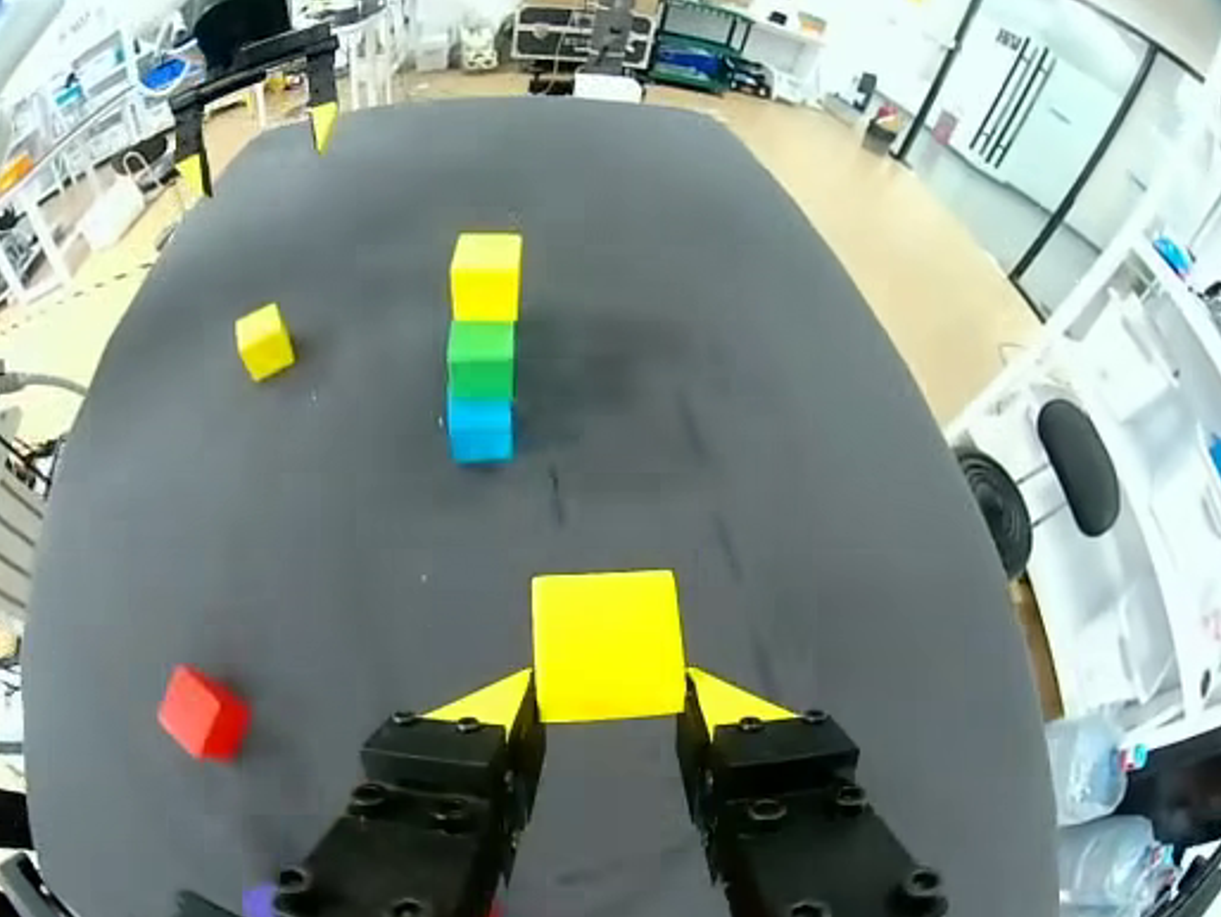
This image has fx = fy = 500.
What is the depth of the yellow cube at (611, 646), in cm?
11.0
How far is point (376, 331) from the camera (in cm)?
28.1
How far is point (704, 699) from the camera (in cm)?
9.6
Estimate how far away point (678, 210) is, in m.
0.41
